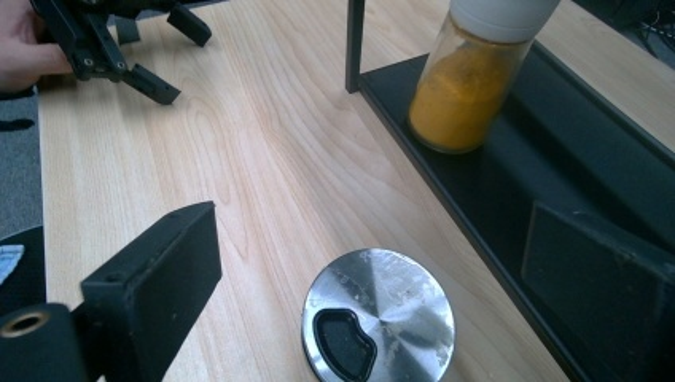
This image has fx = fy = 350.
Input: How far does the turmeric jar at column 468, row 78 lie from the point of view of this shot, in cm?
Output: 24.4
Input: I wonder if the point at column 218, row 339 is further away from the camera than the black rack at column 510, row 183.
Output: No
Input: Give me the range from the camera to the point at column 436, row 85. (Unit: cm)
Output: 26.2
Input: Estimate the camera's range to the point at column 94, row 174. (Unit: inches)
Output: 10.7
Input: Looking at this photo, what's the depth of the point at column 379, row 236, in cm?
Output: 25.1
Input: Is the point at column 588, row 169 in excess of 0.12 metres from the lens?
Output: Yes
